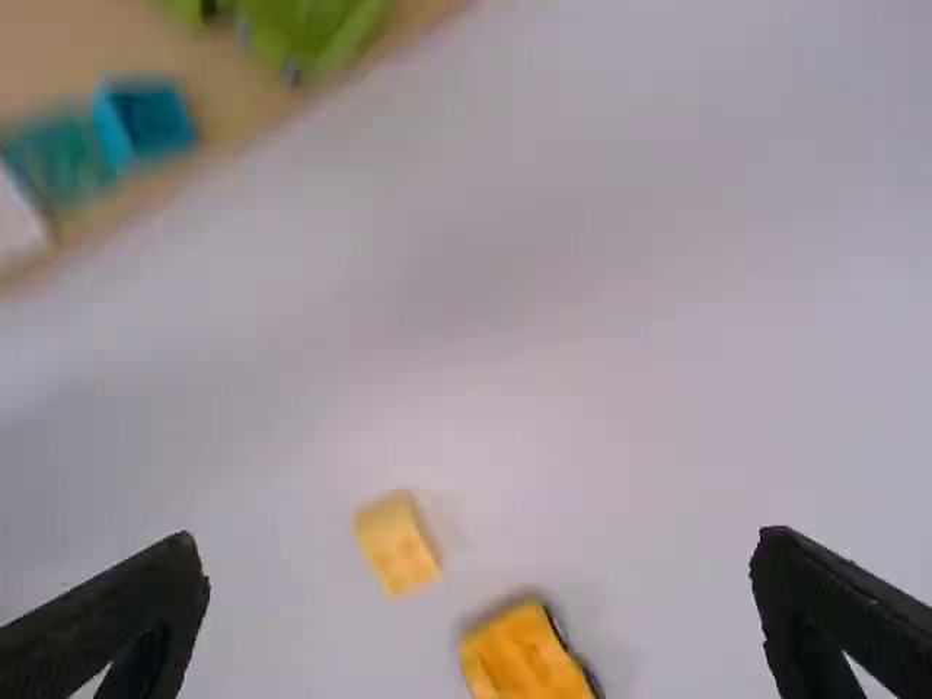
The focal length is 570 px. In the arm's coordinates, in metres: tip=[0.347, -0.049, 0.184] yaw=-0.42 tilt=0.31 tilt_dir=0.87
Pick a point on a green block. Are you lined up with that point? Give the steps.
Green block: at (313, 29)
Where the gripper would land: (446, 356)
Error right in the image: about -0.058 m
Error up in the image: about 0.155 m
Image right, in the arm's axes = (cos(yaw), sin(yaw)) = (cos(-0.42), sin(-0.42)) = (0.913, -0.408)
Image up, in the arm's axes = (-sin(yaw), cos(yaw)) = (0.408, 0.913)
Move = error right * image right + error up * image up = -0.058 * (0.913, -0.408) + 0.155 * (0.408, 0.913) = (0.010, 0.165) m
Goal = tip + move = (0.347, -0.049) + (0.010, 0.165) = (0.357, 0.116) m
Length of the move = sqrt(0.010^2 + 0.165^2) = 0.165 m
Lined up (within 0.02 m)? 0.165 >= 0.02, so no
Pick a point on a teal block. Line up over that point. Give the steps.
Teal block: at (143, 123)
Where the gripper would land: (446, 356)
Error right in the image: about -0.136 m
Error up in the image: about 0.113 m
Image right, in the arm's axes = (cos(yaw), sin(yaw)) = (cos(-0.42), sin(-0.42)) = (0.913, -0.408)
Image up, in the arm's axes = (-sin(yaw), cos(yaw)) = (0.408, 0.913)
Move = error right * image right + error up * image up = -0.136 * (0.913, -0.408) + 0.113 * (0.408, 0.913) = (-0.078, 0.159) m
Goal = tip + move = (0.347, -0.049) + (-0.078, 0.159) = (0.269, 0.110) m
Length of the move = sqrt((-0.078)^2 + 0.159^2) = 0.177 m
Lined up before the move (within 0.02 m)? 0.177 >= 0.02, so no
